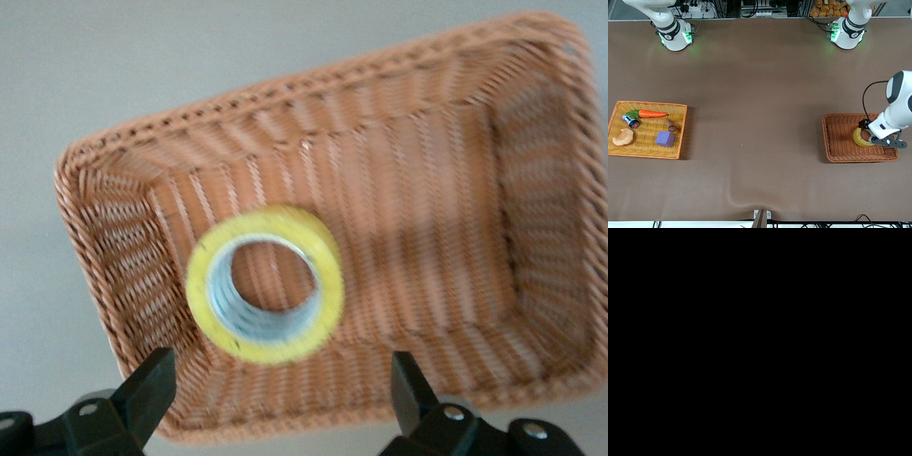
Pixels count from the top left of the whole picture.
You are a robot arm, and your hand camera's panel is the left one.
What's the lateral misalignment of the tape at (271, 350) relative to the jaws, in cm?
left by 1.6 cm
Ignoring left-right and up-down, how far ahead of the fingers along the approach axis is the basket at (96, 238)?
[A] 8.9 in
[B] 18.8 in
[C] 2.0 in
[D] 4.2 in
D
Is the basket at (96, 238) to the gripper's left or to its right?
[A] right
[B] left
B
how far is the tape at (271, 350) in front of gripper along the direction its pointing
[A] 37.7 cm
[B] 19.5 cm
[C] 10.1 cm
C
